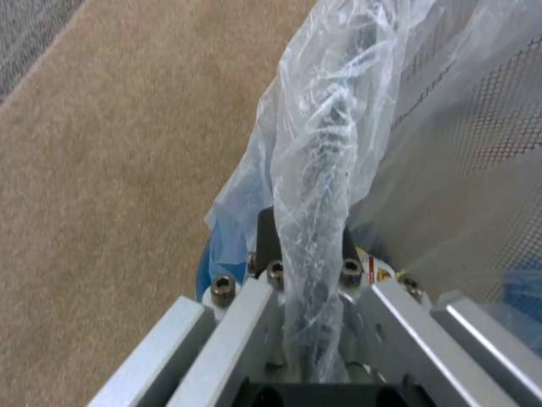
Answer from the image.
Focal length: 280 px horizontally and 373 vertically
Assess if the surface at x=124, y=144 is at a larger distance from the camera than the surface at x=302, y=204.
yes
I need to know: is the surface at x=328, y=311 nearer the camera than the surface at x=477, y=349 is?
no
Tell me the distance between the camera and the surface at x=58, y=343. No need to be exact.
about 286 millimetres
